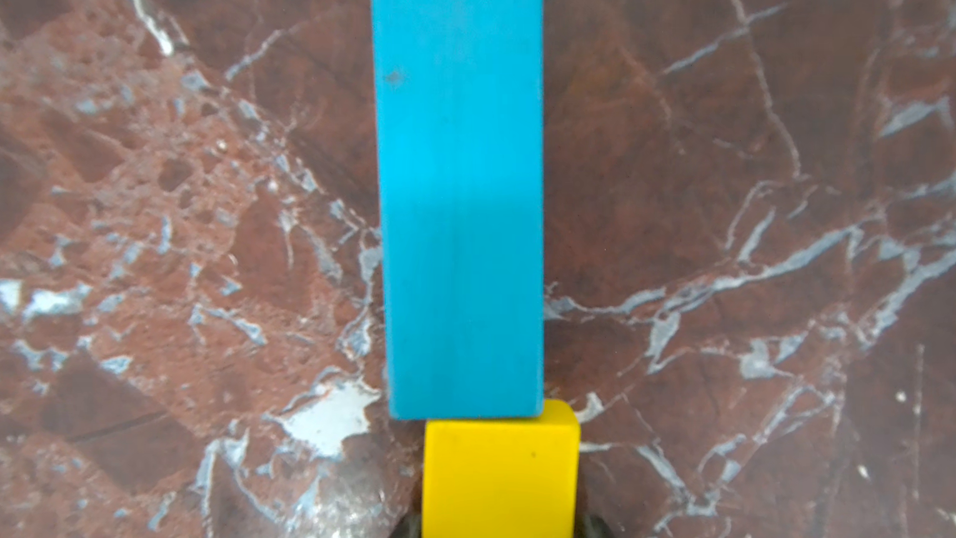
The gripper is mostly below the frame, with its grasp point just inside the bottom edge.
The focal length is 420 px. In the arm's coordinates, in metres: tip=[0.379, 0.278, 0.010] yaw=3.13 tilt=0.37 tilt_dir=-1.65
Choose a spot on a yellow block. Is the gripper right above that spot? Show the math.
Yellow block: pixel (497, 519)
Where the gripper would land: (502, 531)
Offset right in the image ≈ -0.001 m
Offset up in the image ≈ 0.011 m
Image right, in the arm's axes = (cos(yaw), sin(yaw)) = (cos(3.13), sin(3.13)) = (-1.000, 0.012)
Image up, in the arm's axes = (-sin(yaw), cos(yaw)) = (-0.012, -1.000)
Move = offset right · image right + offset up · image up = -0.001 · (-1.000, 0.012) + 0.011 · (-0.012, -1.000) = (0.001, -0.011) m
New position = tip + move = (0.379, 0.278) + (0.001, -0.011) = (0.380, 0.267) m
Distance to move = √(0.001² + (-0.011)²) = 0.011 m
Lined up (within 0.02 m)? 0.011 < 0.02, so yes
